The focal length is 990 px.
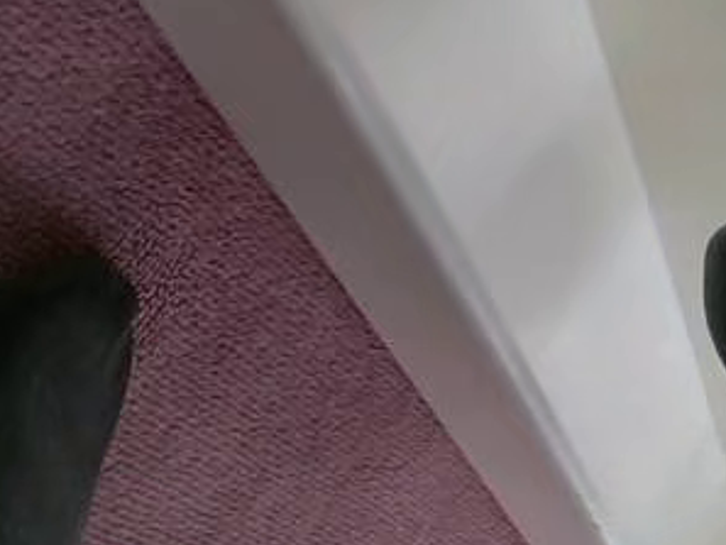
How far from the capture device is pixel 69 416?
0.08 meters

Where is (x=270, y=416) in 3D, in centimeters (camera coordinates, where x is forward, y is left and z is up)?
(13.7, 1.3, -1.9)

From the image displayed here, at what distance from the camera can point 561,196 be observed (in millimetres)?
160

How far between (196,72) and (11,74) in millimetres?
18

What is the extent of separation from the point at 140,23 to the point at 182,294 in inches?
1.36

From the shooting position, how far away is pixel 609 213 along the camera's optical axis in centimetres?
16.8

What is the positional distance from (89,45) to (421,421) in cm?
8.0

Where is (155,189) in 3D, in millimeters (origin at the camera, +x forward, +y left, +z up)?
(106, 23, 9)

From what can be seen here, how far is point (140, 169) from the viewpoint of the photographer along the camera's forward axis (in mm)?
104

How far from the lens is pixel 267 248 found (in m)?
0.12

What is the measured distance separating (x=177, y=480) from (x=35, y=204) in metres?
0.05

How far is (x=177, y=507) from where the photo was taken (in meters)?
0.13

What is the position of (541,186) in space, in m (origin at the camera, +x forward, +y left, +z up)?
(0.156, -0.028, 0.014)

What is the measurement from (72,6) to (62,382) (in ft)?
0.12

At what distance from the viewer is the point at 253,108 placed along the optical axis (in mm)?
98

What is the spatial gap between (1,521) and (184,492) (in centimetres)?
6.2

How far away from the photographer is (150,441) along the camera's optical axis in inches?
4.72

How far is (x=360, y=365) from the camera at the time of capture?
142mm
